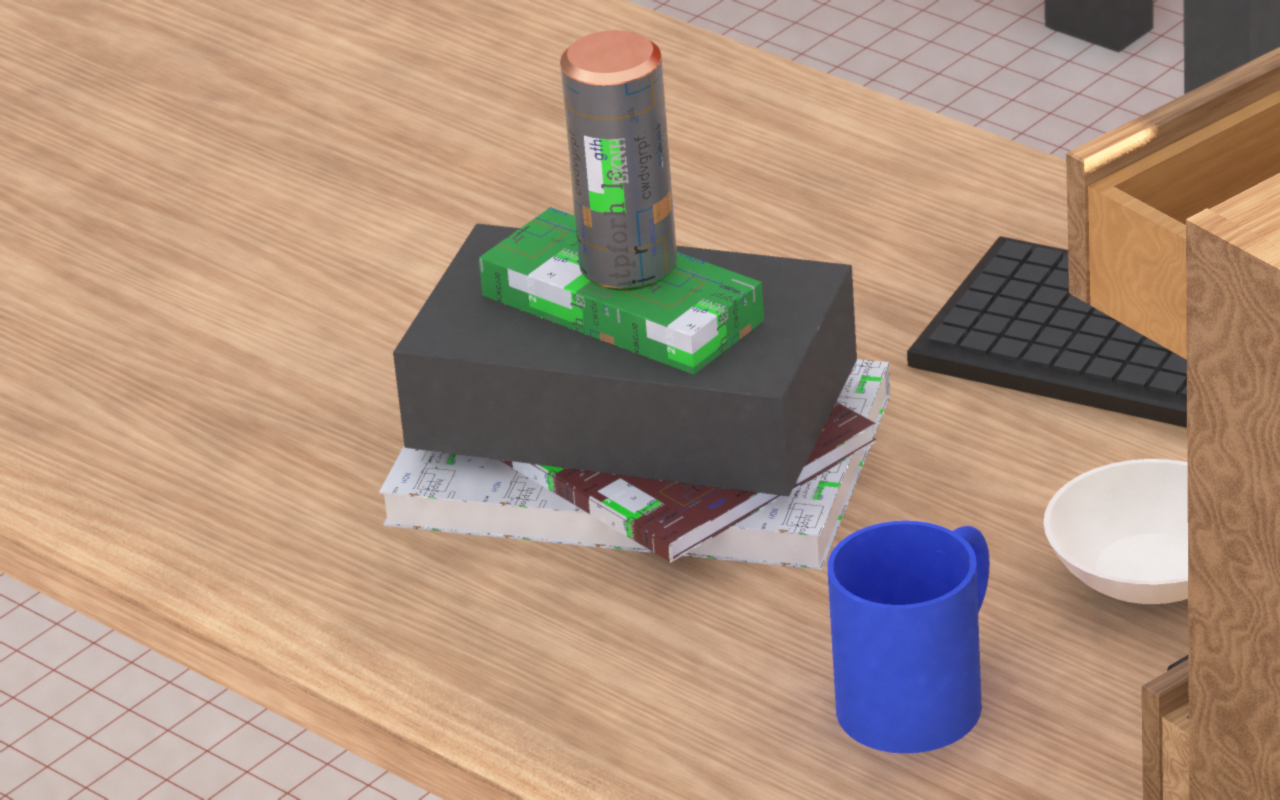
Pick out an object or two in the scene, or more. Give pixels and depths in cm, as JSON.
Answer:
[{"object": "box", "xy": [623, 397], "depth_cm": 241.5}, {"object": "can", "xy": [619, 159], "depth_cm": 238.1}]

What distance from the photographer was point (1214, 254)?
1.958 metres

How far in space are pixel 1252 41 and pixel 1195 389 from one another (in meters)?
1.808

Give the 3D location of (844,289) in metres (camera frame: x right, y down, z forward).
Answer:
(0.111, -0.060, 2.477)

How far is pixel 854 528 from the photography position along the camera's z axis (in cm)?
244.9

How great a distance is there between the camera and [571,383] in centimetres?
242.1

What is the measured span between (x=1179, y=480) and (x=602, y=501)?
30.7 cm

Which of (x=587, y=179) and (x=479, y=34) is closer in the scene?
(x=587, y=179)

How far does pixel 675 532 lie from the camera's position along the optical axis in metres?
2.399

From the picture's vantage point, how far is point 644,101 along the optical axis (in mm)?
2368

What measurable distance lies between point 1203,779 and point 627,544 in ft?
1.413

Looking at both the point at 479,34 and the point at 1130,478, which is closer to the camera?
the point at 1130,478

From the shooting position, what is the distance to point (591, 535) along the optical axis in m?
2.450

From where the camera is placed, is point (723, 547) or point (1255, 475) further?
point (723, 547)

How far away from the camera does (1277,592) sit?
6.629 ft

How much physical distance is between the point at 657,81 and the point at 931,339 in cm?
28.2

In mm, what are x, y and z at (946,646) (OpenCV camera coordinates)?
(152, 122, 2255)

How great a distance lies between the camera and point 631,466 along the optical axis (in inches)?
96.03
